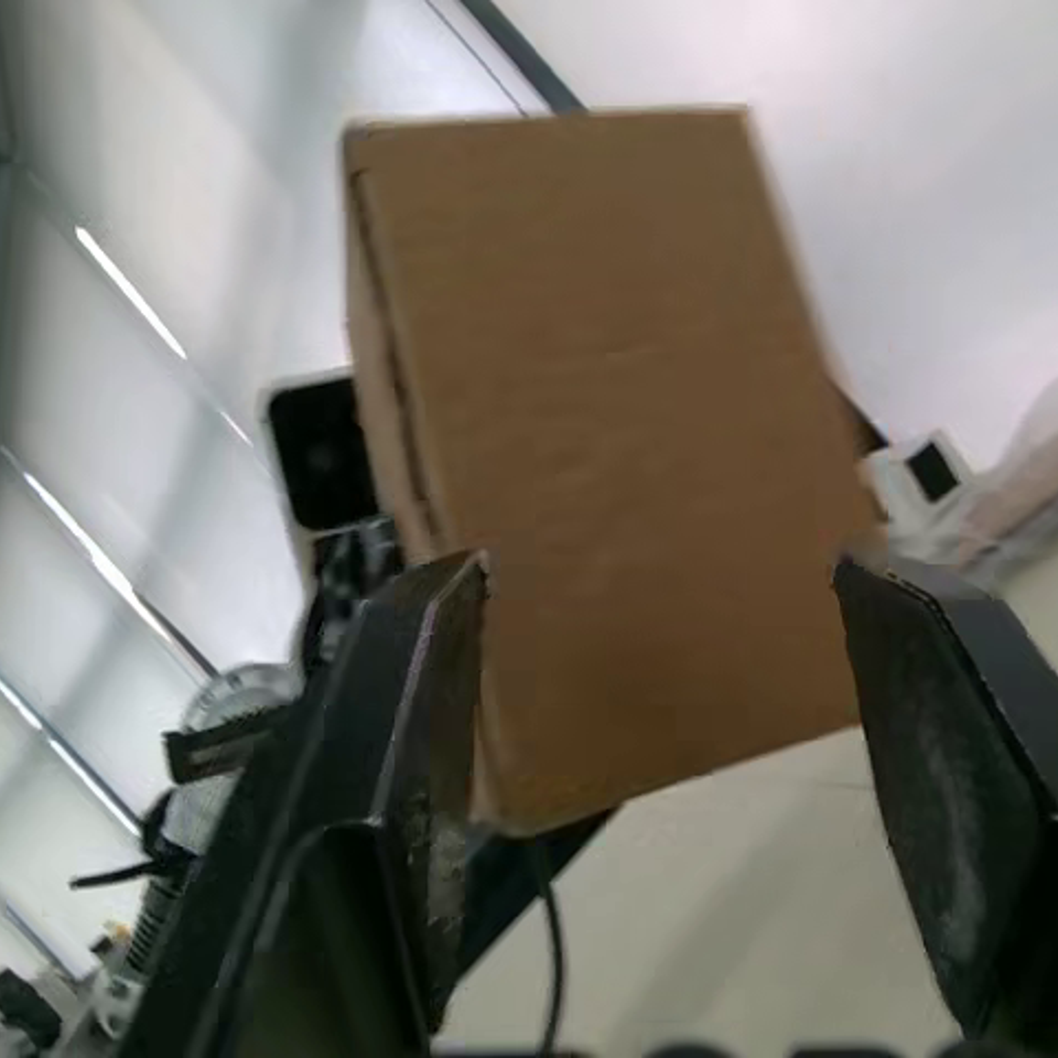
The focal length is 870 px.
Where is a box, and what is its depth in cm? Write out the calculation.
Position in the image: (609, 417)
Opposite edges: (515, 119), (710, 769)
Apparent span = √((710 − 515)² + (769 − 119)²) = 679 px
Real span ≈ 9.1 cm
Distance from the camera = focal length × real span / apparent span = 870 × 9.1 / 679 = 11.7 cm
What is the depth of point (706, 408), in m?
0.12
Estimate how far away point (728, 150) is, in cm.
12.5
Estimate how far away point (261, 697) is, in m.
0.29
